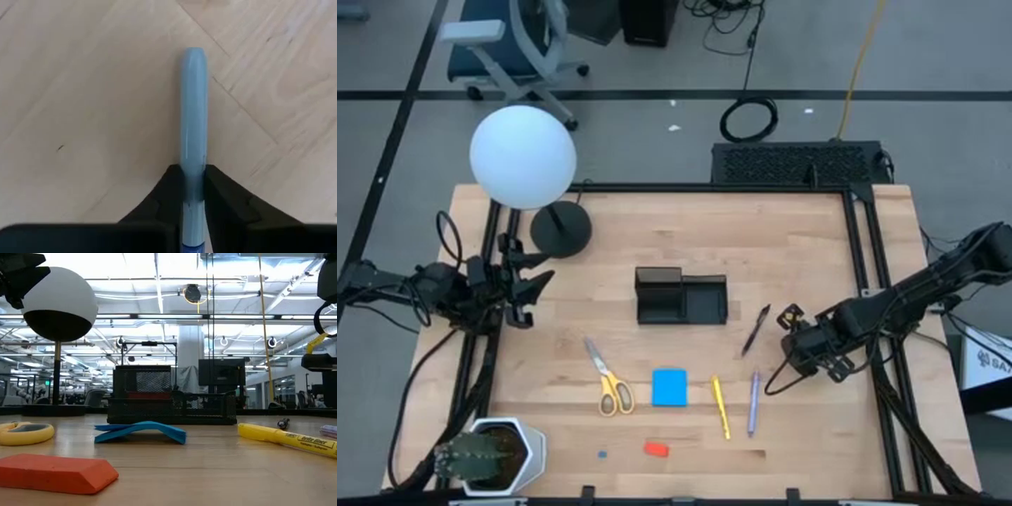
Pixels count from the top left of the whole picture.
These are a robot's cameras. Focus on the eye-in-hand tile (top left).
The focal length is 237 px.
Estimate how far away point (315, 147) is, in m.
0.114
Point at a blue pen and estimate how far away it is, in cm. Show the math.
Position in the image: (193, 110)
Edges: (180, 155), (206, 155)
Size in the image = 206 - 180 = 26 px
Actual size ≈ 1.1 cm
Depth = focal length * actual size / size in the image = 237 * 1.1 / 26 = 10.0 cm
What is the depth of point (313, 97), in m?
0.107
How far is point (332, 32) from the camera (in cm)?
10.0
